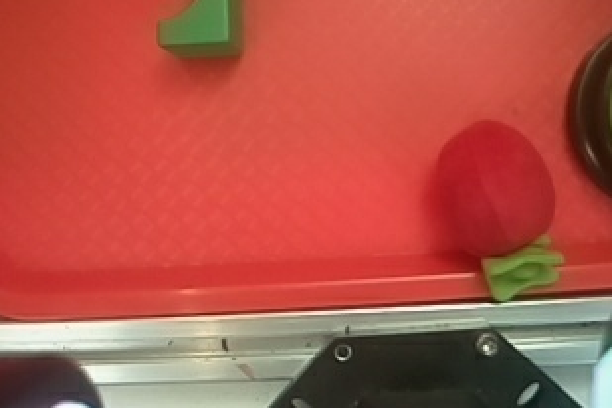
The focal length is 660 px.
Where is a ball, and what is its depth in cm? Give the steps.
Position in the image: (496, 187)
Opposite edges: (466, 128), (517, 249)
Apparent span = √((517 - 466)² + (249 - 128)²) = 131 px
Physical span ≈ 5.2 cm
Distance = focal length · physical span / apparent span = 660 · 5.2 / 131 = 26.2 cm
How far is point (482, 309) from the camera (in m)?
0.278
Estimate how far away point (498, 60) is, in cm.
29.2
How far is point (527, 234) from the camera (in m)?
0.257
